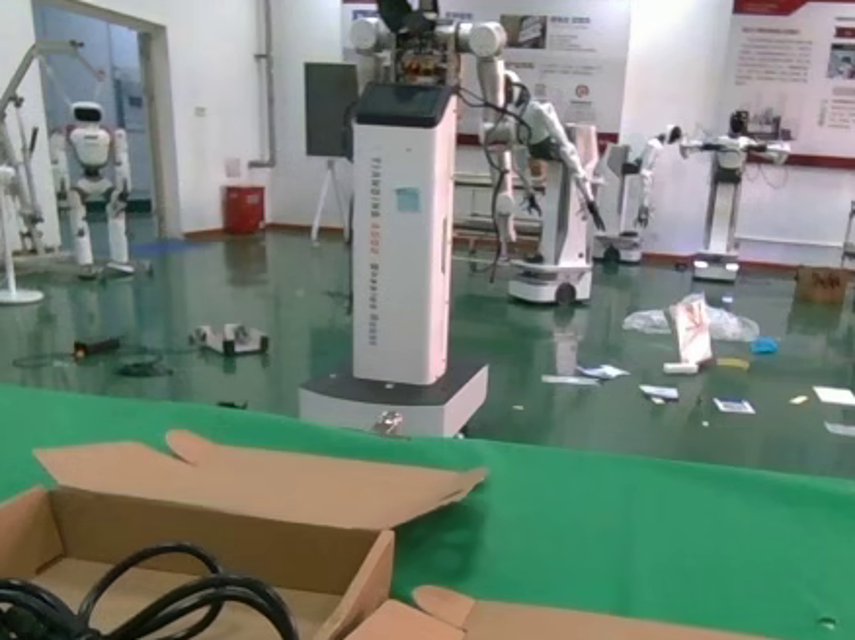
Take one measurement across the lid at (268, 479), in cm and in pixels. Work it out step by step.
Actual span ≈ 30.6 cm
Edges: (38, 450), (446, 503)
Span in pixels = √((446 - 38)² + (503 - 450)²) = 411 px
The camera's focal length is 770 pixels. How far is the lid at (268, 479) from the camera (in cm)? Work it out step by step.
Distance = focal length · actual span / span in pixels = 770 · 30.6 / 411 = 57.3 cm
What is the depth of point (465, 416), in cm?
279.5
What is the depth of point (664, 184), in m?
6.245
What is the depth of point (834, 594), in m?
0.555
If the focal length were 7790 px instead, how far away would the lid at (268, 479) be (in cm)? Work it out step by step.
Distance = focal length · actual span / span in pixels = 7790 · 30.6 / 411 = 580.0 cm
